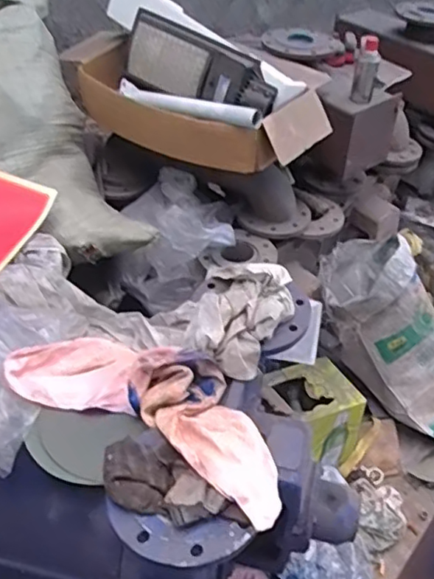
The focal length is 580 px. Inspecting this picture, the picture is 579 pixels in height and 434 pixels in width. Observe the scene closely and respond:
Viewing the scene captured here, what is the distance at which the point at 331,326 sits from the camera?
1.66 meters

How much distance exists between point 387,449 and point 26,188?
1.23 meters

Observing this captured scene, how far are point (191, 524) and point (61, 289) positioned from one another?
0.63 meters

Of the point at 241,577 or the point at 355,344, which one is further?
the point at 355,344

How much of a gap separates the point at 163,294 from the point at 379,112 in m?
0.82

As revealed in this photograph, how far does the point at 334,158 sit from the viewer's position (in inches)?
67.23

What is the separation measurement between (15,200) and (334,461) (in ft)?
3.54

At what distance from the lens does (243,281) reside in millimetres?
1175

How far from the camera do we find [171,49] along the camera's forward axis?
158.7 centimetres

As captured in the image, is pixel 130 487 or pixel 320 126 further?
pixel 320 126

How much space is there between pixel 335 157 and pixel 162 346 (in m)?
0.89

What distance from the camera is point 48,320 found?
3.754 feet

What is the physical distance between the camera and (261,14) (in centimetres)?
259.1

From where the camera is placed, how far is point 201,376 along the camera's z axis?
109.8cm

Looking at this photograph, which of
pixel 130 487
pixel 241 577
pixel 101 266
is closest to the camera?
pixel 130 487

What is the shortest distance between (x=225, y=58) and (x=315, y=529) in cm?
115.1

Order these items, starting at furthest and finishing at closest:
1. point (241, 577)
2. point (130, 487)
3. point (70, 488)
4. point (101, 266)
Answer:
point (101, 266) > point (241, 577) > point (70, 488) > point (130, 487)

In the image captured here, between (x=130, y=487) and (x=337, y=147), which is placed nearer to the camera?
(x=130, y=487)

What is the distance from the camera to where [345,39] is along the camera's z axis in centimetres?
196.3

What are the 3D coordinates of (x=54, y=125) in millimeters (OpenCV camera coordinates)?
(-418, -425, 1547)

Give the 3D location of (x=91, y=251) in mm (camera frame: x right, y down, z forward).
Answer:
(-304, -92, 1431)

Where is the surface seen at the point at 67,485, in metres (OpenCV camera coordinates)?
(-0.261, 0.344, 1.018)

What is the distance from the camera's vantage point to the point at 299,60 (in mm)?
1690
